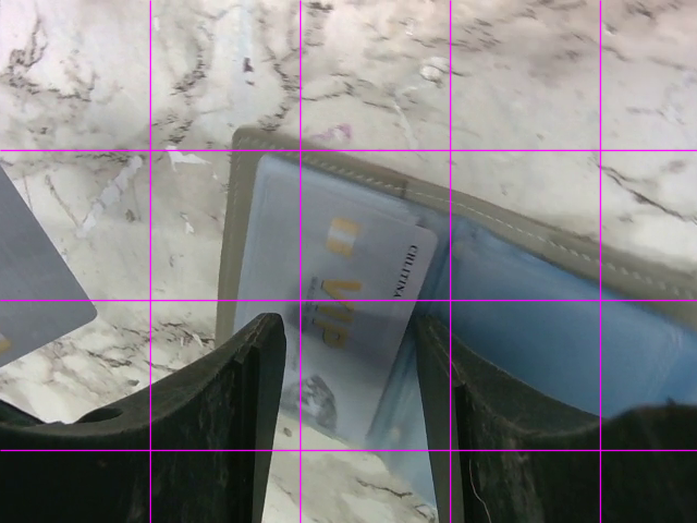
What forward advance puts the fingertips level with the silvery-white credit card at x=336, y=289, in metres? 0.013 m
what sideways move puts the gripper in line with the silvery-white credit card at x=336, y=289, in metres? 0.004 m to the left
